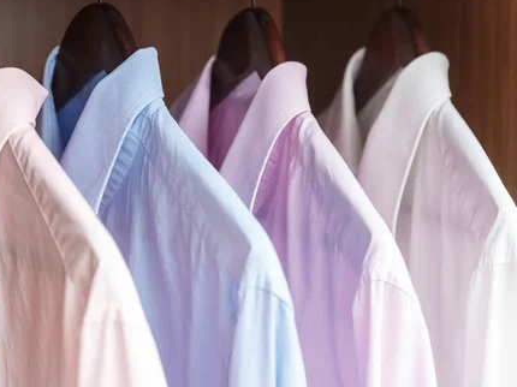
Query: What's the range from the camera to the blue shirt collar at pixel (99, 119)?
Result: ~1038 mm
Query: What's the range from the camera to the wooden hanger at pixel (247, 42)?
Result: ~1136 mm
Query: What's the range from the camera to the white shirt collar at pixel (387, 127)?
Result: ~1128 mm
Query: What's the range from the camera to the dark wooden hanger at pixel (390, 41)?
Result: ~1173 mm
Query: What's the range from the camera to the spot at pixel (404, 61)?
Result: ~1163 mm
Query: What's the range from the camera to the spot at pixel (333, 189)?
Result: ~1019 mm
